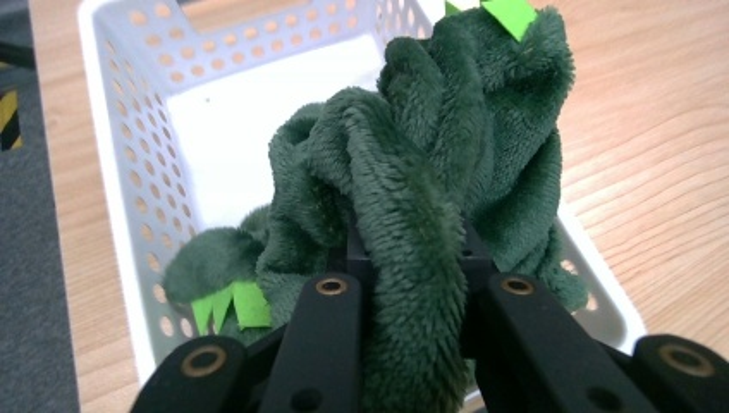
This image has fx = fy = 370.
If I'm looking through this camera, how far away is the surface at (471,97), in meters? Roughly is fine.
Around 0.10 meters.
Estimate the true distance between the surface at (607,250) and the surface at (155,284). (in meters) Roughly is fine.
I get 0.24 meters.
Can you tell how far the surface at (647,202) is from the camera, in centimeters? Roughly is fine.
I'd say 23 centimeters.
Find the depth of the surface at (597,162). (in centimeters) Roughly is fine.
About 24 centimeters from the camera.
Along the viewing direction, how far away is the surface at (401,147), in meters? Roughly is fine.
Its depth is about 0.09 meters.
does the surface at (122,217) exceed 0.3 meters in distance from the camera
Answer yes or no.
No.
